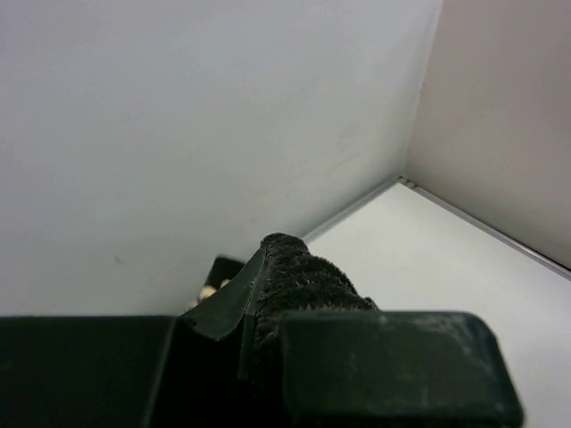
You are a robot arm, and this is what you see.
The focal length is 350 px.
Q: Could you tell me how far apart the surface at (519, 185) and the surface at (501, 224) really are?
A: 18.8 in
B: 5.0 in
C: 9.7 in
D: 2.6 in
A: B
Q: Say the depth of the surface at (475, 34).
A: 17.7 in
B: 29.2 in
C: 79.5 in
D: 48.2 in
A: B
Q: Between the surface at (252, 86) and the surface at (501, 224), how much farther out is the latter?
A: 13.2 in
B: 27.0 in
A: A
